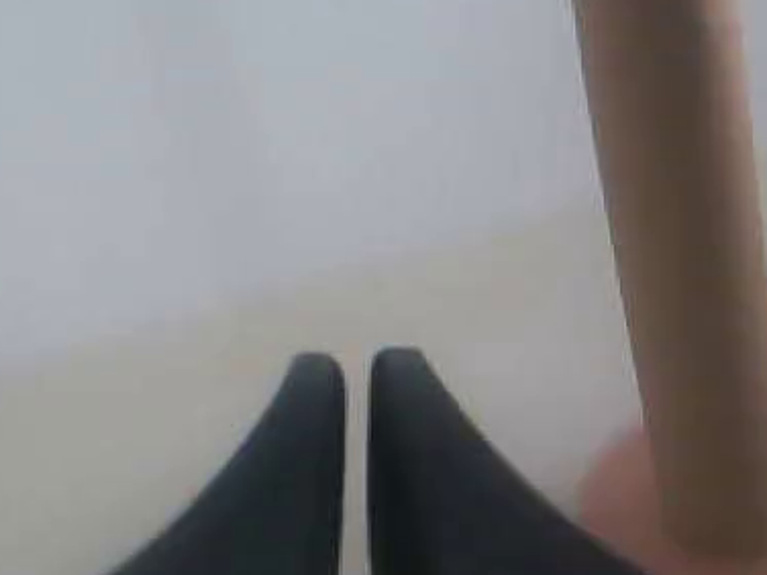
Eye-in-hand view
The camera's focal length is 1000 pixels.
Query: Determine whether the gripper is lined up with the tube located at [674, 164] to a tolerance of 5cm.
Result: no
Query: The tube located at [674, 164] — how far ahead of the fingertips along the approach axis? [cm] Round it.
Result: about 17cm
